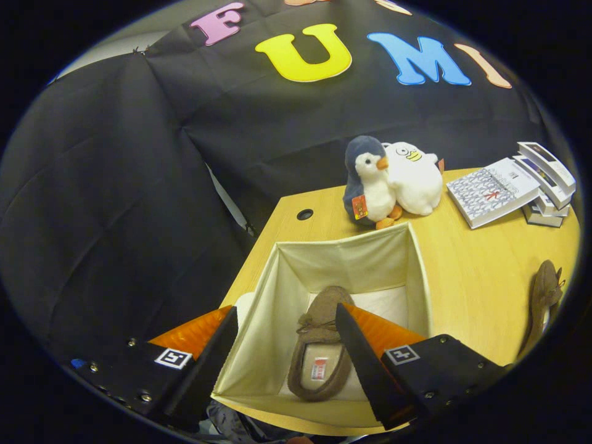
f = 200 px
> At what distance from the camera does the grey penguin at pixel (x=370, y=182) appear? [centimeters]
41 centimeters
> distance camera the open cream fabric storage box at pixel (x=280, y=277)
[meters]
0.27 meters
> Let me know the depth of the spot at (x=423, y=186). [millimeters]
378 millimeters
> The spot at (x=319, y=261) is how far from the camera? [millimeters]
285 millimeters
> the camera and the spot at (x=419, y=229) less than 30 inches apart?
yes
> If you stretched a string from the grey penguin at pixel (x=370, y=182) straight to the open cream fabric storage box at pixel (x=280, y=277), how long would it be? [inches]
11 inches
